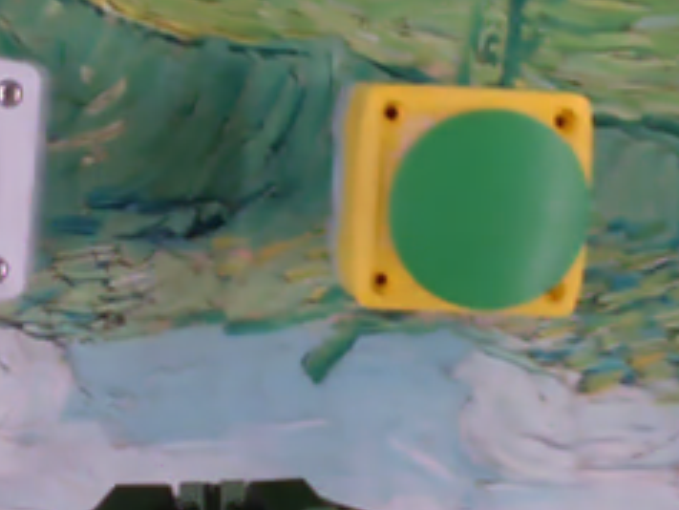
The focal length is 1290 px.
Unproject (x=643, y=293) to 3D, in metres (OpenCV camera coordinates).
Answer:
(0.111, 0.014, 0.491)

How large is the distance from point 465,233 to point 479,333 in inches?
3.98

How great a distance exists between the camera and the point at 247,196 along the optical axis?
46.4cm

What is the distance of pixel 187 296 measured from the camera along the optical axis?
46.6 centimetres

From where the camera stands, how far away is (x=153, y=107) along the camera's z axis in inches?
17.88

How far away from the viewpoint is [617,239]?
487 mm

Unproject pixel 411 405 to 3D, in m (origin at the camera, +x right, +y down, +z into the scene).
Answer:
(0.026, 0.055, 0.485)

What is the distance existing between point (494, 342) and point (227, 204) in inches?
4.36

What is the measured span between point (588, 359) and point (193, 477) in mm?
152

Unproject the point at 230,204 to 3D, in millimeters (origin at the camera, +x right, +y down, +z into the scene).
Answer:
(-39, -18, 464)

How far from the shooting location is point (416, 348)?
0.48 m

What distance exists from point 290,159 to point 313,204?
0.02 meters

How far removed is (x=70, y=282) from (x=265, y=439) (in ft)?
0.30

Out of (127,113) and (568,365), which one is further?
(568,365)

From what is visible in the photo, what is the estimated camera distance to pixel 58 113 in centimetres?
44.9

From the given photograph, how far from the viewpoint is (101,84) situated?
0.45 metres

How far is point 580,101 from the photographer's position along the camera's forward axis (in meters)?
0.41

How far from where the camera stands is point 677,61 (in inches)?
18.89

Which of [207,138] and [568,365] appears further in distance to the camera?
[568,365]

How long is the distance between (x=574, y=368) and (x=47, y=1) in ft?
0.77
